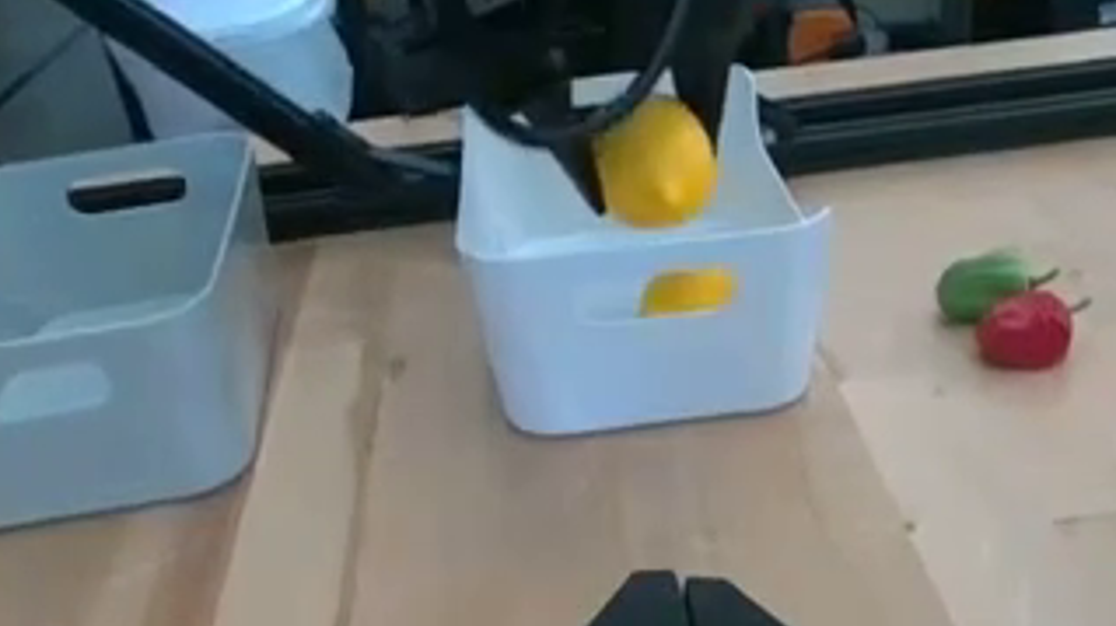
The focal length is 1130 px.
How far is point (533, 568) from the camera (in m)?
0.383
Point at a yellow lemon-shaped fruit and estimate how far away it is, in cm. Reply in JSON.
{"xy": [652, 152], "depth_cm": 43.7}
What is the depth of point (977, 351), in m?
0.464
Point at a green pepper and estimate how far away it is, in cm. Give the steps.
Pixel: (984, 278)
Edges: (942, 306), (1024, 259)
Apparent size = sqrt((1024 - 942)^2 + (306 - 259)^2) = 95 px
True size: about 3.8 cm
Depth = focal length * true size / apparent size = 1130 * 3.8 / 95 = 45.2 cm
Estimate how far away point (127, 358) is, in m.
0.393
